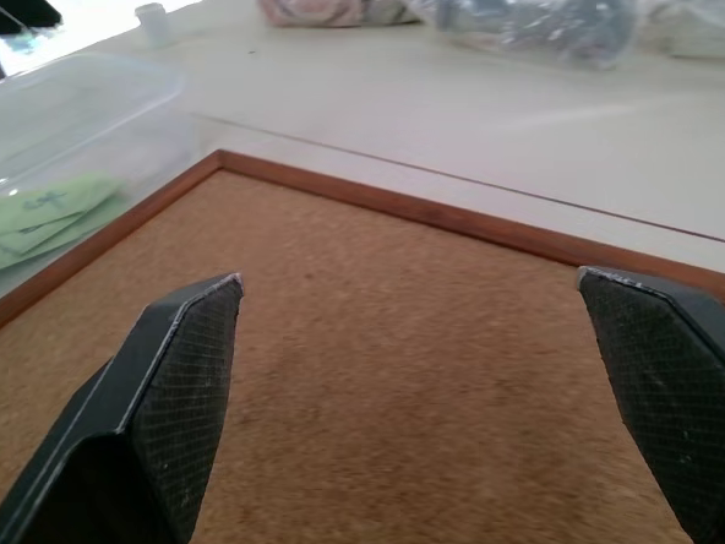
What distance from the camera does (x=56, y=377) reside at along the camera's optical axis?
188 millimetres

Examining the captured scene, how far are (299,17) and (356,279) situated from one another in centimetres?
42.2

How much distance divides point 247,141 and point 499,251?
210 millimetres

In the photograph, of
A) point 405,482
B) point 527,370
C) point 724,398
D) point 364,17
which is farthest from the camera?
point 364,17

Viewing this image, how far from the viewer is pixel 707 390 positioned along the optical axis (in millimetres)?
64

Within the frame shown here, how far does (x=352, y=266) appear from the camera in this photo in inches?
8.60

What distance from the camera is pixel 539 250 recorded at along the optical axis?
210 millimetres

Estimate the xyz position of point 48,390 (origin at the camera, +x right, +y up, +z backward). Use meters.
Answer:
(-0.122, -0.046, -0.183)

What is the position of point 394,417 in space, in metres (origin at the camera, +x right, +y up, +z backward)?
(0.011, -0.047, -0.158)

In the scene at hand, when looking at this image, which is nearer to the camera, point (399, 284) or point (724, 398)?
point (724, 398)

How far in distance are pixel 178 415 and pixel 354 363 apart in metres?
0.113

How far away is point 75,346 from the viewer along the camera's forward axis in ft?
0.658

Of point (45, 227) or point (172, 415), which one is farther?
point (45, 227)

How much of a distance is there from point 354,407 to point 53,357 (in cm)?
13.1

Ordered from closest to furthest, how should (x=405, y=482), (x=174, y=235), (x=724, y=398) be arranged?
(x=724, y=398), (x=405, y=482), (x=174, y=235)

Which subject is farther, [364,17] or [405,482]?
[364,17]

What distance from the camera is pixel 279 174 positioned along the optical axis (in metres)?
0.282

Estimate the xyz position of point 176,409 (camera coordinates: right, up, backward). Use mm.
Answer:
(-26, -19, -66)

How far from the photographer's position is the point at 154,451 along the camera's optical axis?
0.060 m

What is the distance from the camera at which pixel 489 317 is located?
18.6 cm

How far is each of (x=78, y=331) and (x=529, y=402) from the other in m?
0.185

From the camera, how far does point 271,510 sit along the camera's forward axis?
140mm

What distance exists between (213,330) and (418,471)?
0.293ft
